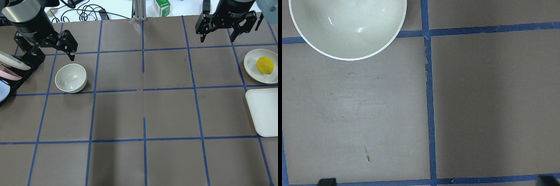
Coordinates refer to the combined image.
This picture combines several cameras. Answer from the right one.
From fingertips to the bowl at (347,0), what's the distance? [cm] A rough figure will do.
37 cm.
